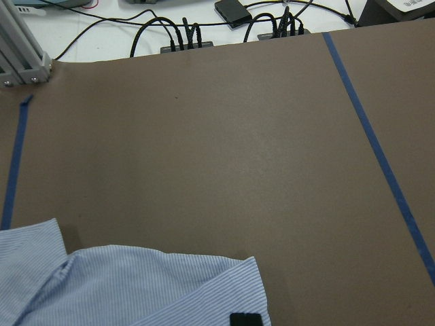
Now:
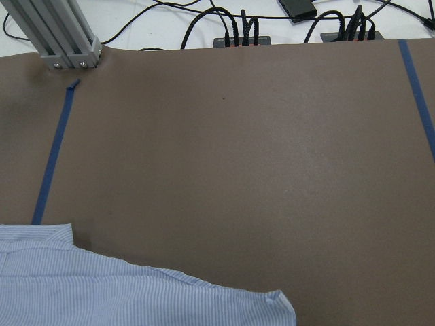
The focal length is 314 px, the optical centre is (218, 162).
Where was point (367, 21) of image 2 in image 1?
[295, 20]
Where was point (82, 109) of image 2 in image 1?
[39, 122]
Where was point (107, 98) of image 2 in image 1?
[63, 109]
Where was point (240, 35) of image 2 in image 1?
[185, 43]
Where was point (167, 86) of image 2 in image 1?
[121, 92]
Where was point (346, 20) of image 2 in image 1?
[277, 20]
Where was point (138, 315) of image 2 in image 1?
[121, 304]
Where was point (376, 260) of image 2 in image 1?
[328, 218]
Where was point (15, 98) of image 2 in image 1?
out of view
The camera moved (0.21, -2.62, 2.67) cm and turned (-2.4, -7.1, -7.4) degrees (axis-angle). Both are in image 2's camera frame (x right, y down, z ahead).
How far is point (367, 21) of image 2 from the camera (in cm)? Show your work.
In image 1: (295, 20)
Lens distortion: small
With the camera's turn undone = (295, 20) rotated by (2.4, 7.1, 7.4) degrees = (360, 12)
Shift in y = 12 - 21 = -9 px, too small to triangulate
Depth: about 47.4 cm
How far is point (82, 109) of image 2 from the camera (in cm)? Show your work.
In image 1: (39, 122)
Lens distortion: small
With the camera's turn undone = (39, 122) rotated by (2.4, 7.1, 7.4) degrees = (93, 92)
Shift in y = 92 - 109 = -17 px
Pixels from centre = 92 - 162 = -70 px
Depth = (focal length * move down - pixels from centre * move ahead) / shift = (314 * (-2.62) - (-70) * 2.67) / (-17) = (-822.68 - (-186.9)) / (-17) = -635.78 / (-17) = 37.4 cm
